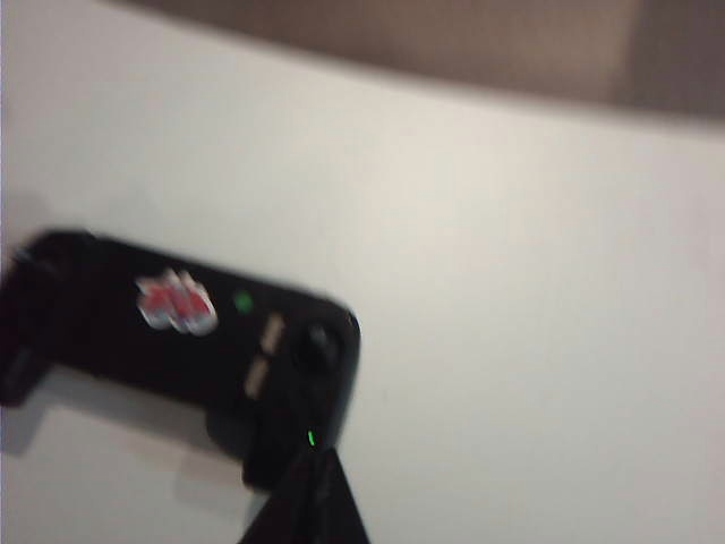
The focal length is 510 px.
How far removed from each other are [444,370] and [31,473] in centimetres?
25.1

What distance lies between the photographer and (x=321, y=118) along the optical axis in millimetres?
371

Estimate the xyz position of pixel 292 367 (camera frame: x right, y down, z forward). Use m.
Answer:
(-0.040, 0.052, 0.273)

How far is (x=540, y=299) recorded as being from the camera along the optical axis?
12.73 inches

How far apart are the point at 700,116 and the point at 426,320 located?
1.192m

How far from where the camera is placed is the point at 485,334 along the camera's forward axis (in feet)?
1.043

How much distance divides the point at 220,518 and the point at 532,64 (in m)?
1.250

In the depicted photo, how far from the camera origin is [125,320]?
0.976 ft

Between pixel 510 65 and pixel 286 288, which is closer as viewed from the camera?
pixel 286 288

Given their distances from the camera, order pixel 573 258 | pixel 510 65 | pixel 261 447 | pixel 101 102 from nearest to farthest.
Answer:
pixel 261 447, pixel 573 258, pixel 101 102, pixel 510 65

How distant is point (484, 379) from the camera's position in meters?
0.309

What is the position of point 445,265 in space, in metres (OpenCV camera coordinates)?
(0.050, -0.003, 0.334)

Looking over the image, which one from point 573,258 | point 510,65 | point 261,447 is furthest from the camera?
point 510,65

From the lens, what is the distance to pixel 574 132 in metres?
0.358

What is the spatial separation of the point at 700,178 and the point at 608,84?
1.019 meters

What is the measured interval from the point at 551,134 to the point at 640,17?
118.6 cm

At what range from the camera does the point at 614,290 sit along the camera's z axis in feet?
1.059

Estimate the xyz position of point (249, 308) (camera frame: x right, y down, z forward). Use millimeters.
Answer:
(-69, 22, 298)

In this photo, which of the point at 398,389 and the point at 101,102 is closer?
the point at 398,389

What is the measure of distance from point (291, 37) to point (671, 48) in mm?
927

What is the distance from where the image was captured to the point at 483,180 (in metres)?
0.351

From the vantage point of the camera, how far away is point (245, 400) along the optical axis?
0.276 metres

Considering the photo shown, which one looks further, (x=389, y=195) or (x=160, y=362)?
(x=389, y=195)
